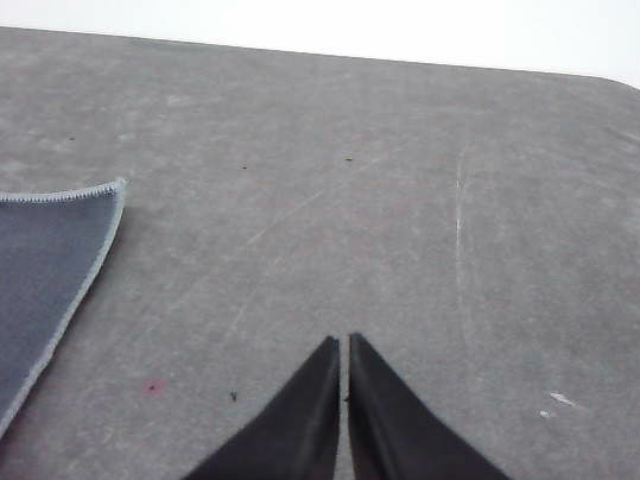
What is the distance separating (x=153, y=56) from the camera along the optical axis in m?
0.625

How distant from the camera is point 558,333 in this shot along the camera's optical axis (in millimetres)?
295

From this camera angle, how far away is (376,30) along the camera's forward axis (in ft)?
2.175

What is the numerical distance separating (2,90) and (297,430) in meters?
0.546

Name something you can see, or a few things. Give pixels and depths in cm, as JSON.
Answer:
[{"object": "clothes", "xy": [12, 298], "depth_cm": 29.1}]

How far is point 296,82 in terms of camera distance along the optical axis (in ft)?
1.934

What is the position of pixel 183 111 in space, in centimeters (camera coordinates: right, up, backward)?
(-12.7, 12.1, -50.5)

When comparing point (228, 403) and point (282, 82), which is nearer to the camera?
point (228, 403)

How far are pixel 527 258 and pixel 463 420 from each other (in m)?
0.145

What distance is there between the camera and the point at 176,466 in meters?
0.220

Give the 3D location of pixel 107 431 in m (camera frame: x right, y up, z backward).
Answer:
(-0.088, -0.080, -0.231)

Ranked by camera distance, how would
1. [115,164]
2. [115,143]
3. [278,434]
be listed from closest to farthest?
[278,434] → [115,164] → [115,143]

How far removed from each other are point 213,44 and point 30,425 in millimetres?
550

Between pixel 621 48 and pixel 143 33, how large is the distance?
1.976 ft

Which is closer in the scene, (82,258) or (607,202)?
(82,258)

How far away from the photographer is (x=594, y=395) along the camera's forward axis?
10.30 inches

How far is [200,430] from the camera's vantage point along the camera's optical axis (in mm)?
234

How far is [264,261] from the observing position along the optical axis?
32.9cm
